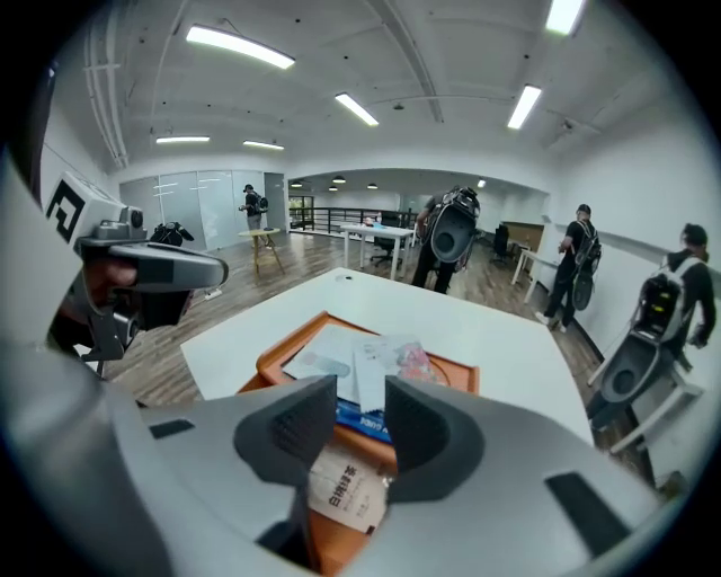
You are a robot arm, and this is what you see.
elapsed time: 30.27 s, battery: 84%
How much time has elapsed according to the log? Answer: 30.27 s
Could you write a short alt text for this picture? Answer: A wide-angle view from a gripper reaching toward an orange tray of packets, with people wearing backpacks in the room behind.
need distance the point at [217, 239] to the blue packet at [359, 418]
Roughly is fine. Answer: 5.8 m.
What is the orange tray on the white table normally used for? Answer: It is normally used for holding or carrying small items together.
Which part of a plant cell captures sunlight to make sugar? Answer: The chloroplast
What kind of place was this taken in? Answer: It was taken in a large indoor room with white walls, a wood-look floor and bright ceiling lights.
